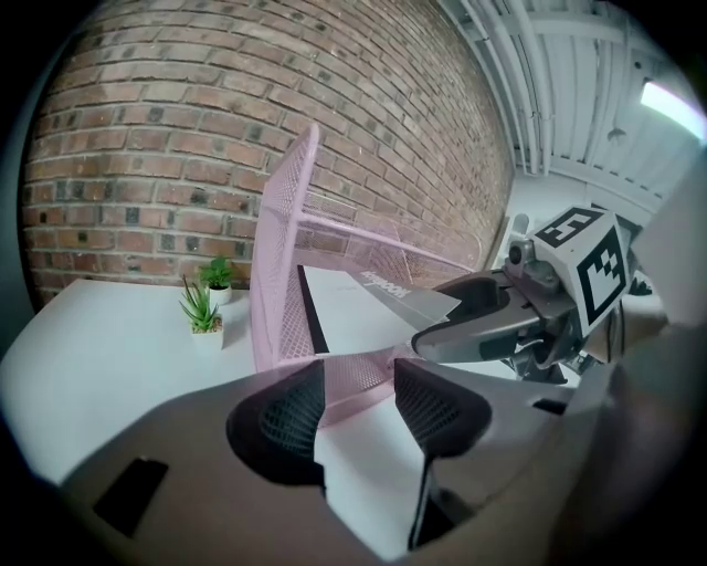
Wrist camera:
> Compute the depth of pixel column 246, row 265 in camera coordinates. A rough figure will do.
400 mm
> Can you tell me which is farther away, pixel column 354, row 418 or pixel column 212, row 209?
Pixel column 212, row 209
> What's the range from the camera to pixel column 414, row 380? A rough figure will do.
71 mm
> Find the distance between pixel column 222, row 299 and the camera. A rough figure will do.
306 mm
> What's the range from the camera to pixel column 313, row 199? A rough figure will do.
430 mm
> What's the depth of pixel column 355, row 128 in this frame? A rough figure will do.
391 mm
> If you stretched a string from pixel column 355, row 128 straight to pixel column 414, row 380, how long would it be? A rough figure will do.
591 mm
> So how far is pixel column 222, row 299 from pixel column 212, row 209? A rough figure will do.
208 mm
